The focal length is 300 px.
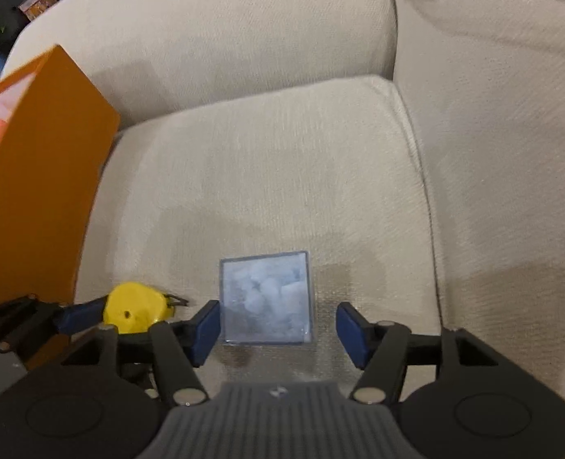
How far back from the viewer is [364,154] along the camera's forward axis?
0.23m

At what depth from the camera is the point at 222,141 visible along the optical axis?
24.9 centimetres

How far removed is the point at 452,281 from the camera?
0.605ft

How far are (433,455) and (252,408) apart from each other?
34 mm

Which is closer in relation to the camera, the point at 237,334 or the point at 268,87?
the point at 237,334

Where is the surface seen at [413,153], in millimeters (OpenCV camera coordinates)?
(103, -60, 220)

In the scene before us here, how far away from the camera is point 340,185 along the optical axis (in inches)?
8.67

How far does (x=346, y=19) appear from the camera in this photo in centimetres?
22.0

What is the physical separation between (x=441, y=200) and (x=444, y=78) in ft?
0.30

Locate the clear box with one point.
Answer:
[265, 297]

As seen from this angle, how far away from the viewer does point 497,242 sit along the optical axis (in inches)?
5.90

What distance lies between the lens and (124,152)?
0.26m

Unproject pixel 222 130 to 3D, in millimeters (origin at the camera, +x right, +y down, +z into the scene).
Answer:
(-52, -87, 253)

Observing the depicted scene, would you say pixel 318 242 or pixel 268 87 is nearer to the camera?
pixel 318 242

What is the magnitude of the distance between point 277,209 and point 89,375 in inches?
7.00

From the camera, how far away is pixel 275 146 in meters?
0.24

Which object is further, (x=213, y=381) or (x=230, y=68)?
(x=230, y=68)

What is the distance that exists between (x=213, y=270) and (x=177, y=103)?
168mm
